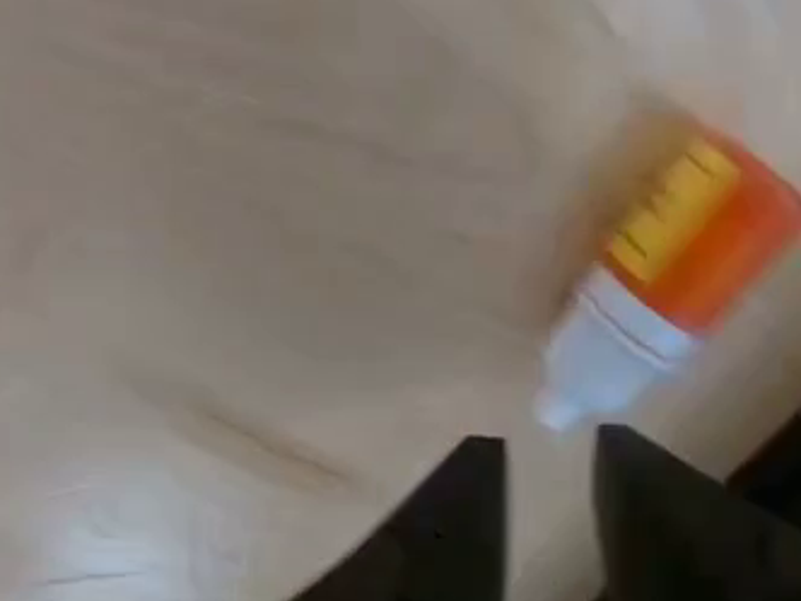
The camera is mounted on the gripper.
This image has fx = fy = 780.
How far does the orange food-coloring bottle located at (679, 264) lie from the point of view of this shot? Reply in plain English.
The orange food-coloring bottle located at (679, 264) has a depth from the camera of 4.2 inches.

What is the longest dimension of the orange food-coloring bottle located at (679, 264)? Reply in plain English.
Judging from the image, the orange food-coloring bottle located at (679, 264) is about 2.1 inches long.

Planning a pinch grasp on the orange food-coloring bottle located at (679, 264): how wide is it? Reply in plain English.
The true width of the orange food-coloring bottle located at (679, 264) is 0.7 inches.

